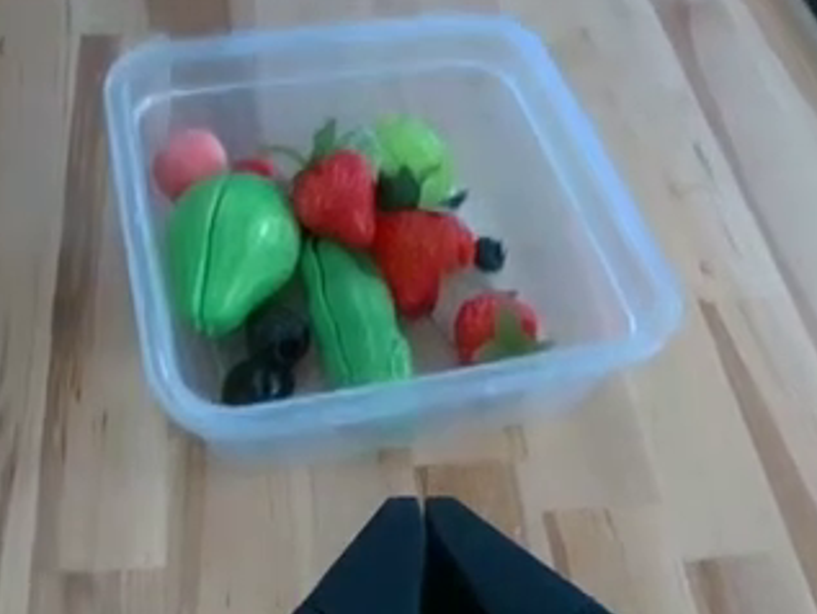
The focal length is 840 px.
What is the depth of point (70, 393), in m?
0.312
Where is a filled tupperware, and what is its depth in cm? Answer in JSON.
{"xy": [387, 215], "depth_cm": 33.6}
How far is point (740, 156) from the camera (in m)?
0.413
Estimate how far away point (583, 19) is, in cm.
46.0
